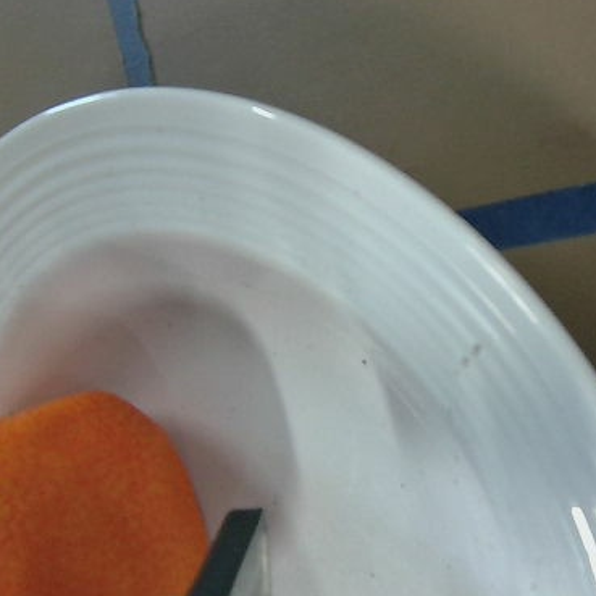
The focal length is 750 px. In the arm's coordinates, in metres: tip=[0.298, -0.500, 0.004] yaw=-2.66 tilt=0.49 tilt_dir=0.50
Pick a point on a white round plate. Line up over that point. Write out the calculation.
White round plate: pixel (186, 252)
Going straight down, the gripper lands at: (459, 532)
Error right in the picture ≈ -0.057 m
Error up in the picture ≈ 0.060 m
Picture right, in the arm's axes = (cos(yaw), sin(yaw)) = (cos(-2.66), sin(-2.66)) = (-0.886, -0.463)
Picture up, in the arm's axes = (-sin(yaw), cos(yaw)) = (0.463, -0.886)
Move = error right × picture right + error up × picture up = -0.057 × (-0.886, -0.463) + 0.060 × (0.463, -0.886) = (0.078, -0.027) m
Target = tip + move = (0.298, -0.500) + (0.078, -0.027) = (0.376, -0.527) m
Distance to move = √(0.078² + (-0.027)²) = 0.083 m
Lined up to begin with (within 0.02 m)? 0.083 ≥ 0.02, so no
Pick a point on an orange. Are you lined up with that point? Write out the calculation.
Orange: pixel (47, 519)
Going straight down, the gripper lands at: (459, 532)
Error right in the picture ≈ -0.072 m
Error up in the picture ≈ 0.007 m
Picture right, in the arm's axes = (cos(yaw), sin(yaw)) = (cos(-2.66), sin(-2.66)) = (-0.886, -0.463)
Picture up, in the arm's axes = (-sin(yaw), cos(yaw)) = (0.463, -0.886)
Move = error right × picture right + error up × picture up = -0.072 × (-0.886, -0.463) + 0.007 × (0.463, -0.886) = (0.067, 0.027) m
Target = tip + move = (0.298, -0.500) + (0.067, 0.027) = (0.365, -0.473) m
Distance to move = √(0.067² + 0.027²) = 0.072 m
Lined up (within 0.02 m)? 0.072 ≥ 0.02, so no
